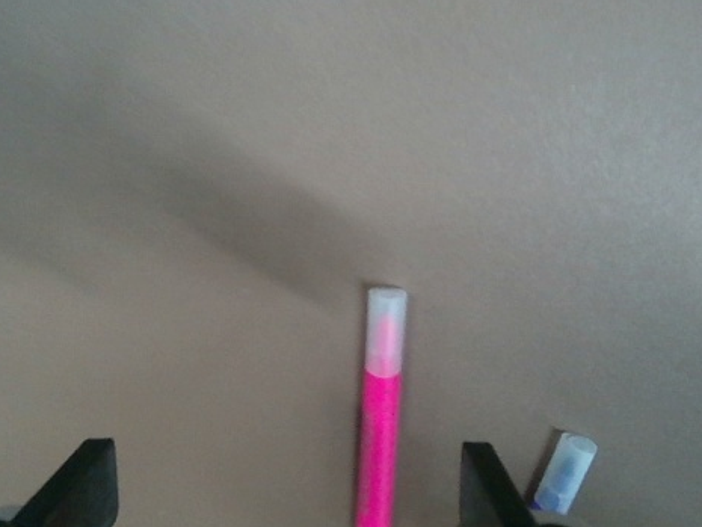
What depth would a depth sensor at the camera report for the spot at x=491, y=189? Answer in inches. Roughly is fine.
=> 9 inches
What's the z-distance of the spot at x=56, y=41 from the camera? Answer in inches. Roughly is fine.
=> 9 inches
what depth is the spot at x=11, y=346 at
Answer in inches. Roughly is fine.
=> 10 inches
